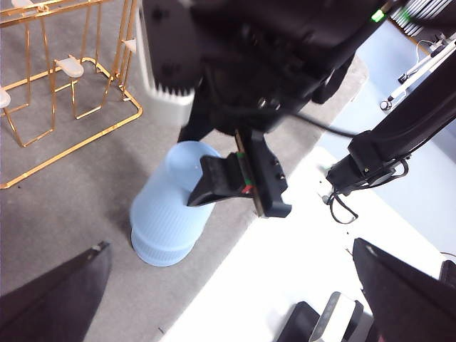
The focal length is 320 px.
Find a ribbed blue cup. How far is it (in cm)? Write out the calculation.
Location: (167, 226)
Endpoints: (145, 183), (205, 221)
Size in the image = √((205 - 145)² + (221 - 183)²) = 71 px
Real size ≈ 7.5 cm
Distance = focal length × real size / size in the image = 320 × 7.5 / 71 = 33.8 cm
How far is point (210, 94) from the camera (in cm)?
23.7
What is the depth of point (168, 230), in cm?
34.4
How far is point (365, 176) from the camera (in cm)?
55.4
